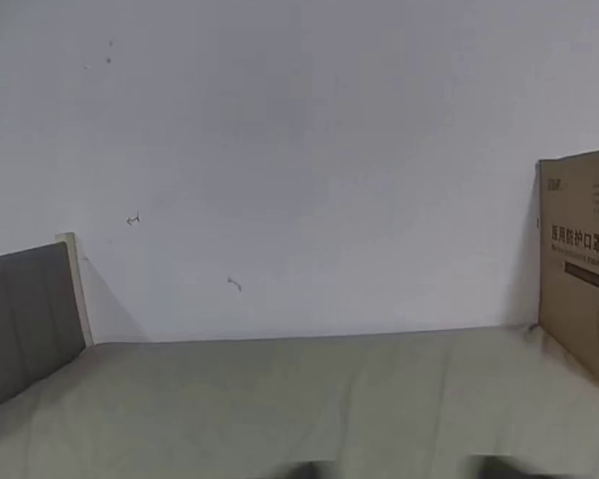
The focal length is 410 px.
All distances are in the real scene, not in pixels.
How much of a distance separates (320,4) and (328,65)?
0.20 m

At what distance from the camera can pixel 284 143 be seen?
3.882ft

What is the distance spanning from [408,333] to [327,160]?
0.55 metres

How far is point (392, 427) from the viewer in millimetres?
647

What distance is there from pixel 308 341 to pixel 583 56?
1.20 m

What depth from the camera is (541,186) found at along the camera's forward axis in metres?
1.05

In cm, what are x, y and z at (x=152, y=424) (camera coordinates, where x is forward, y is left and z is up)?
(74.7, 30.8, -35.0)

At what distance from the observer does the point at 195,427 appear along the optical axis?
72.5 cm

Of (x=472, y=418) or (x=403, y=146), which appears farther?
(x=403, y=146)

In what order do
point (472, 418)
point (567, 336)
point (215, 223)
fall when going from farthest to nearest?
1. point (215, 223)
2. point (567, 336)
3. point (472, 418)

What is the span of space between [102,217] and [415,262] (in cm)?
102.2

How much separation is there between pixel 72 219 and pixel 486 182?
134.8 centimetres

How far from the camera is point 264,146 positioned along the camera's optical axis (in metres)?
1.20

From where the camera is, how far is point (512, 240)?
108.9cm

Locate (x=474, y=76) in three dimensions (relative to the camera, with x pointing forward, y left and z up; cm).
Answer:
(105.6, -47.4, 48.1)

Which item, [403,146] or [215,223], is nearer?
[403,146]

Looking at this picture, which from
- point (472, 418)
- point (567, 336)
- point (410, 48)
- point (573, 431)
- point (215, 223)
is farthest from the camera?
point (215, 223)

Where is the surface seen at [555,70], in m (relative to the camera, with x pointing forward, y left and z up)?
(1.000, -0.718, 0.529)

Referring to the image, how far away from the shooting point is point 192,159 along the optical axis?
4.071 ft

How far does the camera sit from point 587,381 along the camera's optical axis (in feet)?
2.20

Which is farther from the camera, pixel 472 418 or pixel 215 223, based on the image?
pixel 215 223

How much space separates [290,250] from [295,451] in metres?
0.67

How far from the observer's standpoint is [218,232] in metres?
1.25
